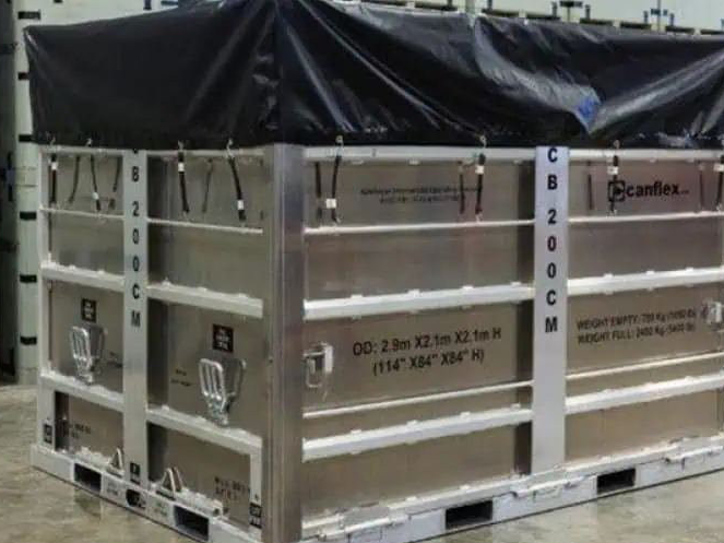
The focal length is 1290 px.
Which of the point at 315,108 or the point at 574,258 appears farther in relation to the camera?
the point at 574,258

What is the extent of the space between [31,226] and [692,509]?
4737 mm

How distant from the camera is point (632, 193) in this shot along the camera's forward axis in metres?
5.75

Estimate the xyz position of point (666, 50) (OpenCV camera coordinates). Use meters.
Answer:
(1.37, -1.00, 5.77)

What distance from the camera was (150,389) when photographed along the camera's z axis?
209 inches

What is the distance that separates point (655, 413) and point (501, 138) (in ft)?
5.38

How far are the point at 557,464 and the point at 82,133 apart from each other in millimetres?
2502

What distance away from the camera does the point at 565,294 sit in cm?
543

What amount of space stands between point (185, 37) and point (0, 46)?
3.97 meters

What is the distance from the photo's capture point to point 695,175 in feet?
19.8

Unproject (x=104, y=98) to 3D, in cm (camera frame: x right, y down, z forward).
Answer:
(-109, -73, 544)

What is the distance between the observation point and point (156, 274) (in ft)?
17.3

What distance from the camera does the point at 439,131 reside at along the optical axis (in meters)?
4.95

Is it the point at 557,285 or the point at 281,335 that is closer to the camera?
the point at 281,335

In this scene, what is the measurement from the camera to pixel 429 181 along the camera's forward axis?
16.4ft

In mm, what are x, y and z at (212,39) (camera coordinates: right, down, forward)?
(-552, -854, 4754)

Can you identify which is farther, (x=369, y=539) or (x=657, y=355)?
(x=657, y=355)

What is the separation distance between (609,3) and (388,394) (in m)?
6.96

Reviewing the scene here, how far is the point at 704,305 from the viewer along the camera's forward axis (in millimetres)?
6105

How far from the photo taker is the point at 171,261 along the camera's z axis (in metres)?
5.23

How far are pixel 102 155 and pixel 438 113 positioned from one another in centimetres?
158
